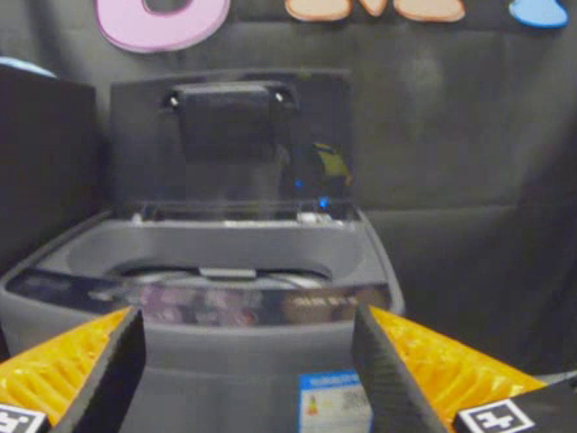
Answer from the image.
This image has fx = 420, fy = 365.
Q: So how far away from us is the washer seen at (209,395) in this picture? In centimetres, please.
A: 35.1 cm
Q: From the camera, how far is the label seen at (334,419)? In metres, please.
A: 0.371 m
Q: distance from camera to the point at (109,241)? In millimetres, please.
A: 612 mm
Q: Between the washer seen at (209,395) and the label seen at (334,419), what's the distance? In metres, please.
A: 0.124 m
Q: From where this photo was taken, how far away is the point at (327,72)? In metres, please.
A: 0.714 m
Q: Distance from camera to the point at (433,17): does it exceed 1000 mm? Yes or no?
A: no
